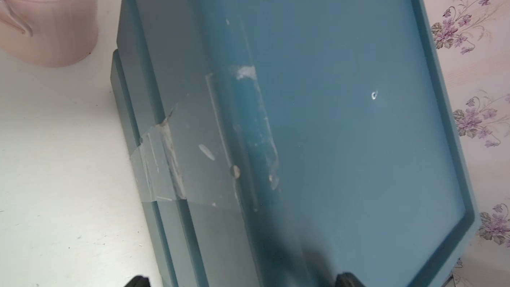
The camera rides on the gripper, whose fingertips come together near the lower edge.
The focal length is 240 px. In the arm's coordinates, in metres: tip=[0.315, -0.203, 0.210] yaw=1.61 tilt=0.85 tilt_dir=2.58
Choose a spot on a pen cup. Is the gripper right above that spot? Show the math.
Pen cup: pixel (37, 17)
Where the gripper would land: (244, 285)
Error right in the picture ≈ -0.098 m
Error up in the picture ≈ 0.152 m
Picture right, in the arm's axes = (cos(yaw), sin(yaw)) = (cos(1.61), sin(1.61)) = (-0.039, 0.999)
Picture up, in the arm's axes = (-sin(yaw), cos(yaw)) = (-0.999, -0.039)
Move = error right × picture right + error up × picture up = -0.098 × (-0.039, 0.999) + 0.152 × (-0.999, -0.039) = (-0.148, -0.104) m
New position = tip + move = (0.315, -0.203) + (-0.148, -0.104) = (0.167, -0.307) m
Length of the move = √((-0.148)² + (-0.104)²) = 0.181 m
Lined up (within 0.02 m)? 0.181 ≥ 0.02, so no
